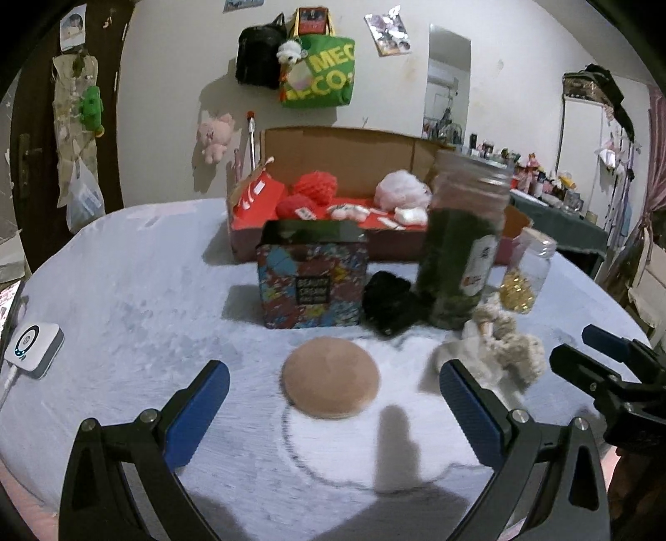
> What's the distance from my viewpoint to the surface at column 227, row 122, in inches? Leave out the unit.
38.0
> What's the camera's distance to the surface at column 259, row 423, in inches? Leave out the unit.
4.4
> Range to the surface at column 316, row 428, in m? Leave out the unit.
0.114
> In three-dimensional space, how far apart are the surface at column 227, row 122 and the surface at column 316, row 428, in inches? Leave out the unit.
51.8
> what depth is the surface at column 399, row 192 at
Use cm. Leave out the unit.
38.4
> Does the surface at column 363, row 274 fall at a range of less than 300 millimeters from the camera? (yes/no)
Yes.
